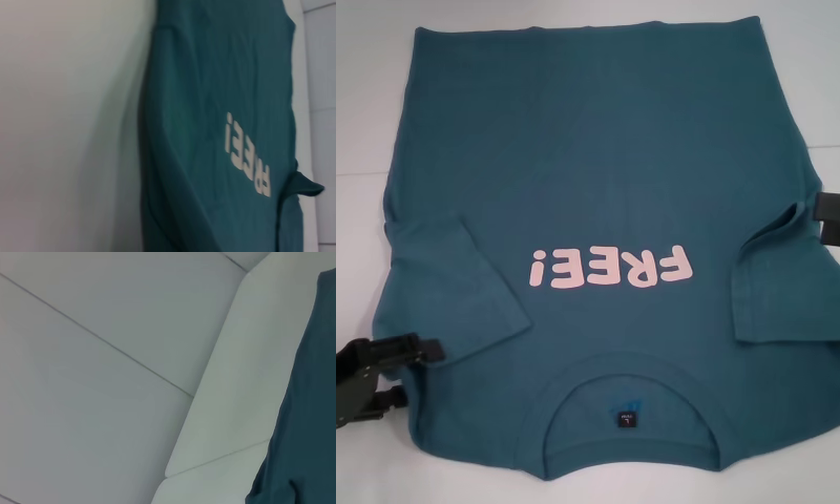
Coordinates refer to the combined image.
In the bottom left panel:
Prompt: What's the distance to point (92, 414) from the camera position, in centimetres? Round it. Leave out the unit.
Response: 102

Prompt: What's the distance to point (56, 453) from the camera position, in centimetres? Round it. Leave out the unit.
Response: 97

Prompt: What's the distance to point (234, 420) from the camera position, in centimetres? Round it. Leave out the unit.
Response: 85

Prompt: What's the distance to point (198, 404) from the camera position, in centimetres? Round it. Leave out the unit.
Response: 106

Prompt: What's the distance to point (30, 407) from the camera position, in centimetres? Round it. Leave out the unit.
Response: 97

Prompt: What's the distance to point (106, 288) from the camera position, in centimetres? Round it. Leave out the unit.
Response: 111

